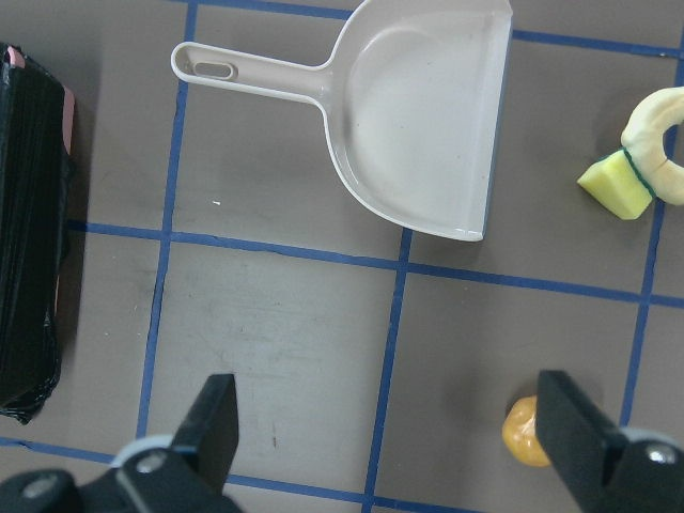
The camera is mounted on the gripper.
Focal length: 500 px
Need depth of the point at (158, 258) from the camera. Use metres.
0.503 m
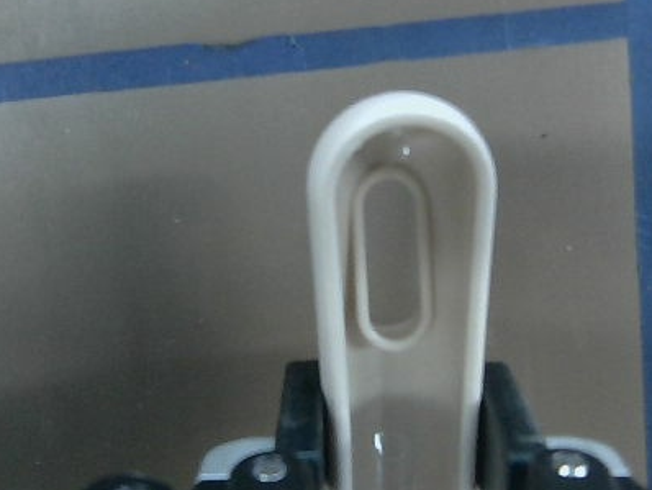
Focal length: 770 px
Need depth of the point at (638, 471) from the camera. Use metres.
0.224 m
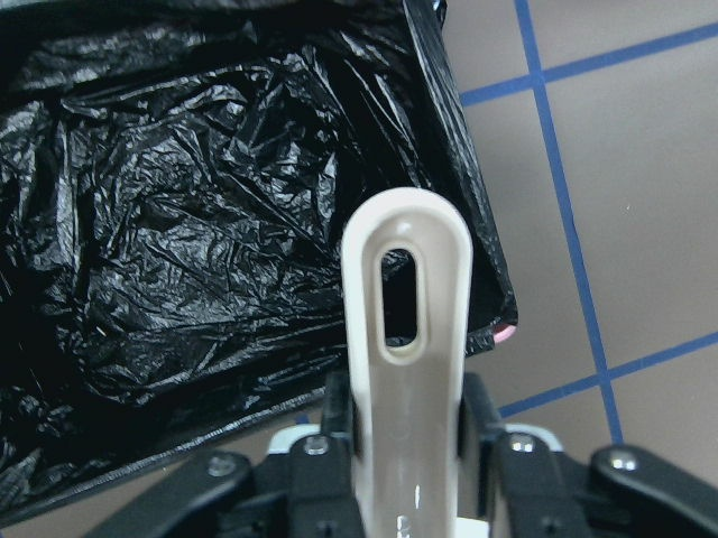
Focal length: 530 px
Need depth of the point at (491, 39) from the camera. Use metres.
0.375 m
